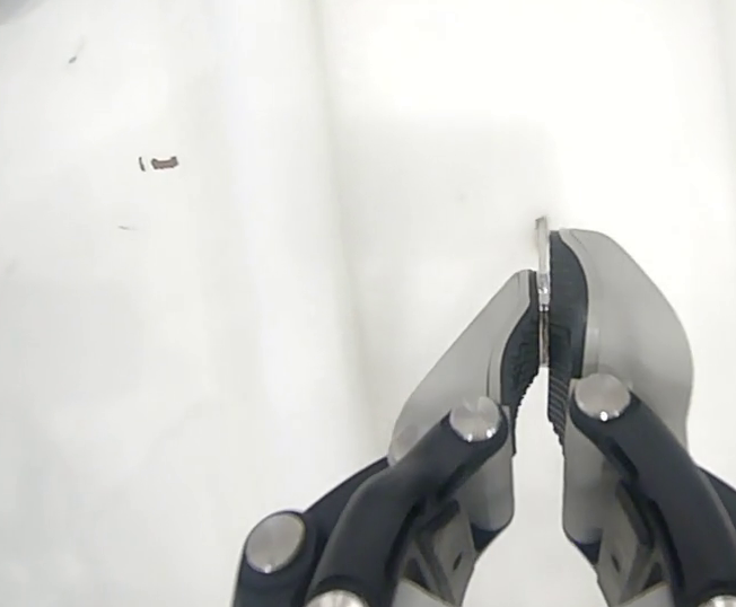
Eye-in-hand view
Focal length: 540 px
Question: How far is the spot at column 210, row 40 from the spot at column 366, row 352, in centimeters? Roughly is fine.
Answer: My estimate is 11cm.

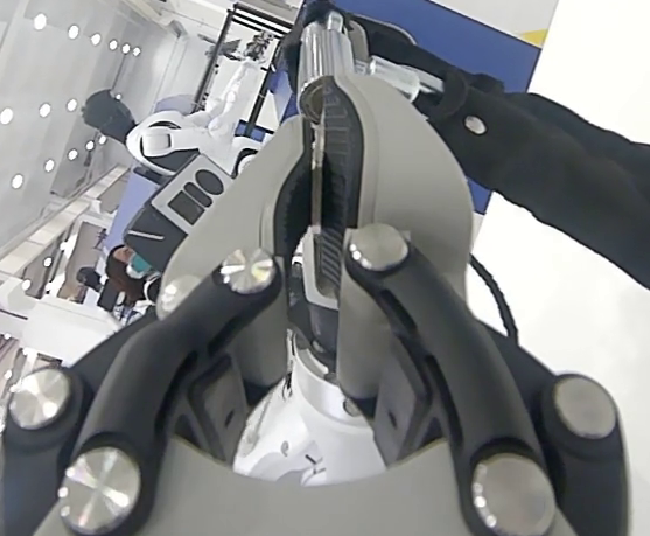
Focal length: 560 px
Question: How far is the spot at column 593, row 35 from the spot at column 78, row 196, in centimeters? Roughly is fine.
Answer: My estimate is 620cm.

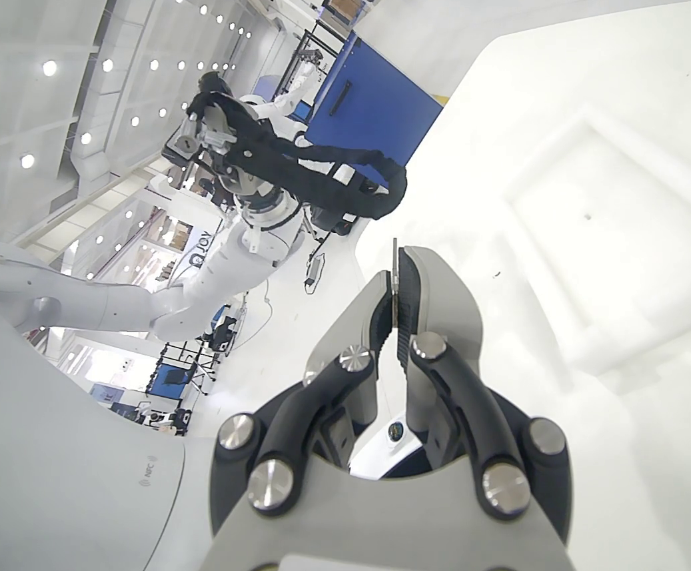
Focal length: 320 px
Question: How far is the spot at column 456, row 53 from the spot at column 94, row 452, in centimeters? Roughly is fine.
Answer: My estimate is 286cm.

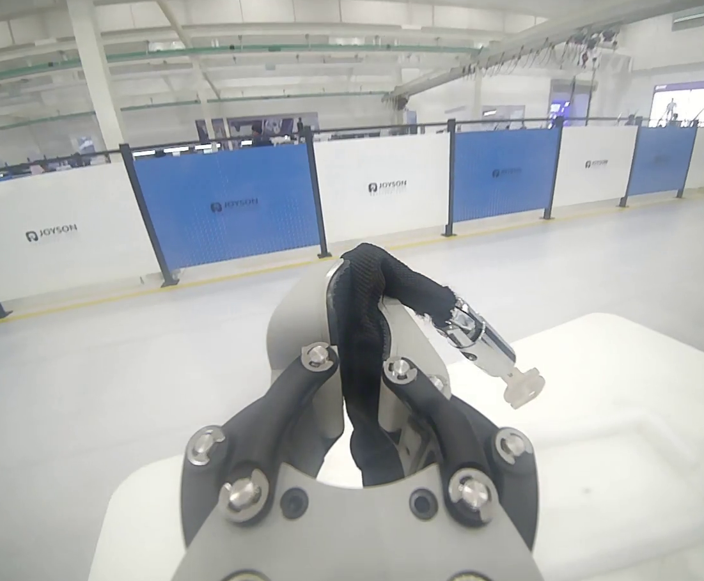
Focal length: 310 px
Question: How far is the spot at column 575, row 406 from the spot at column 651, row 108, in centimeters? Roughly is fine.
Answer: My estimate is 683cm.

